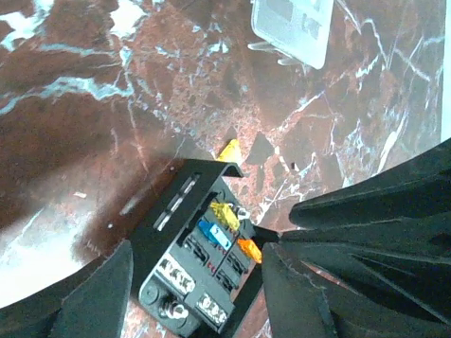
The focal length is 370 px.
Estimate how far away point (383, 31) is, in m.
0.37
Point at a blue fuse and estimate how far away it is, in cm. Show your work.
Location: (210, 229)
Opposite edges: (201, 221), (229, 248)
Span in pixels = √((229 - 201)² + (248 - 221)²) = 39 px
Actual span ≈ 2.2 cm
Depth = focal length · actual span / span in pixels = 370 · 2.2 / 39 = 20.9 cm
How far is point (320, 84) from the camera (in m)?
0.31
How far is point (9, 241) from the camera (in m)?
0.16
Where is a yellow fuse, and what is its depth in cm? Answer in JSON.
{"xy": [223, 212], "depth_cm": 19.9}
